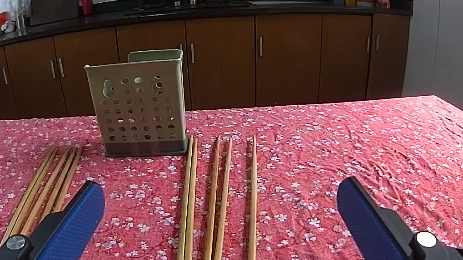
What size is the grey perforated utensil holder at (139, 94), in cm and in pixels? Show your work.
Real size ~ 15.5 cm
Edges: (133, 52), (139, 155)
Size in the image = sqrt((139 - 133)**2 + (155 - 52)**2) = 103 px
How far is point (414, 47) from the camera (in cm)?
161.9
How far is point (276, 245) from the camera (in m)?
0.24
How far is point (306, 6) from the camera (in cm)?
158.2
